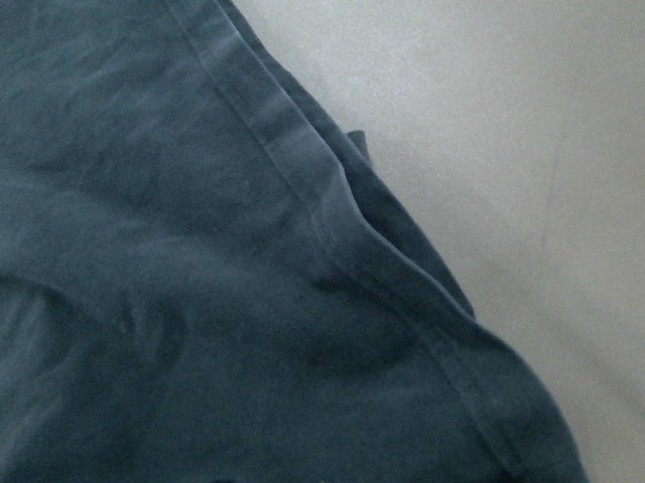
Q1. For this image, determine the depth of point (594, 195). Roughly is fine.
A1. 171 mm

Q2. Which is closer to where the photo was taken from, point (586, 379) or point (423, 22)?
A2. Point (586, 379)

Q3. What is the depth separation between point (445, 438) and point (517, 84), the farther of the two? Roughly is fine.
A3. 54 mm

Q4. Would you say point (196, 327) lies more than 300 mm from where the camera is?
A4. No

